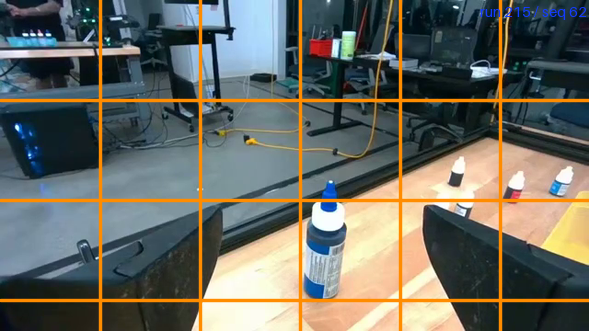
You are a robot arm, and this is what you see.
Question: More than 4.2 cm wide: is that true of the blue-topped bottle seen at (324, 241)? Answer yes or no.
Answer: no

